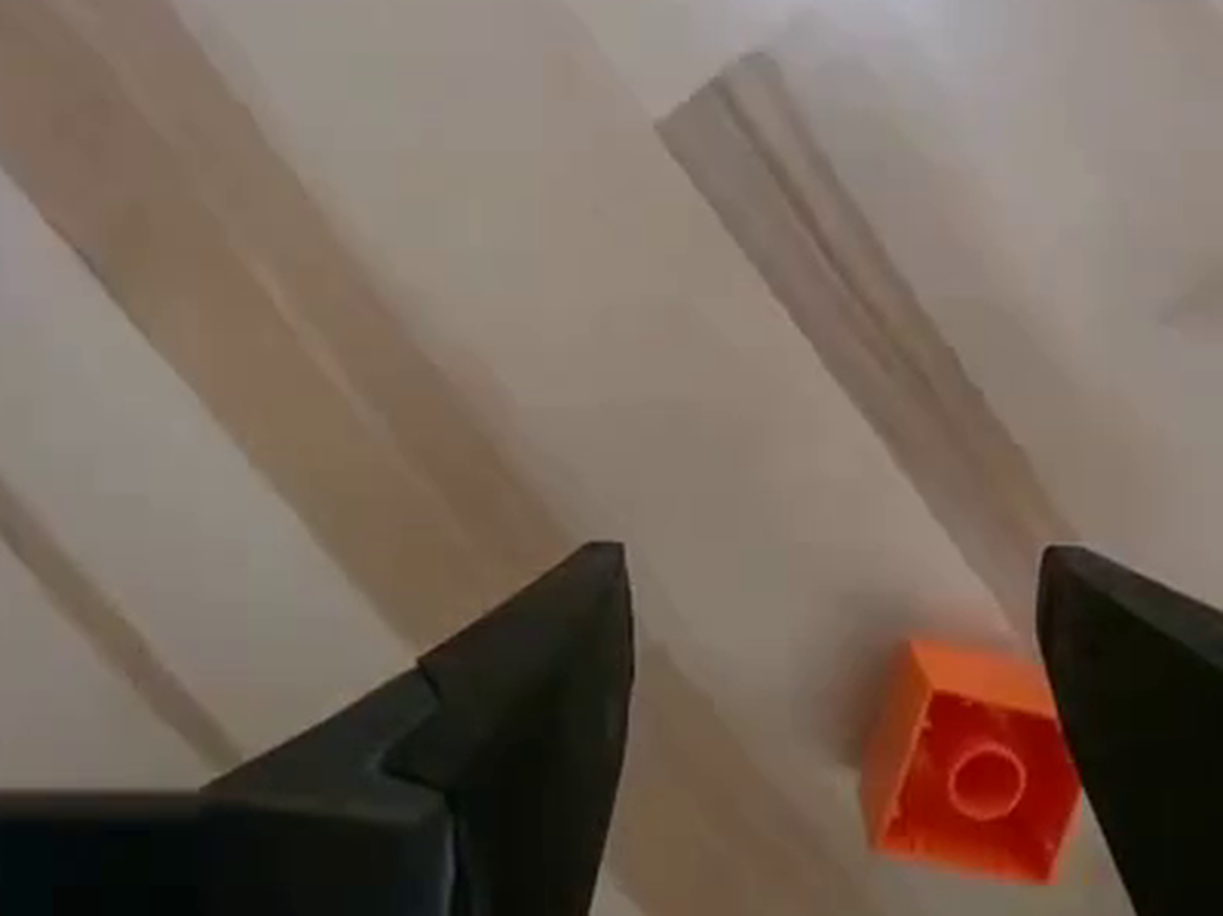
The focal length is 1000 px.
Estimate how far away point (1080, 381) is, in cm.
17.4
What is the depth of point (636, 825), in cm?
18.6
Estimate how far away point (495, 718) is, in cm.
6.8
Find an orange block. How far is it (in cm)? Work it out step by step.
Pixel: (967, 773)
Edges: (953, 864), (999, 655)
Apparent size = sqrt((999 - 953)^2 + (864 - 655)^2) = 214 px
True size: about 3.6 cm
Depth = focal length * true size / apparent size = 1000 * 3.6 / 214 = 16.8 cm
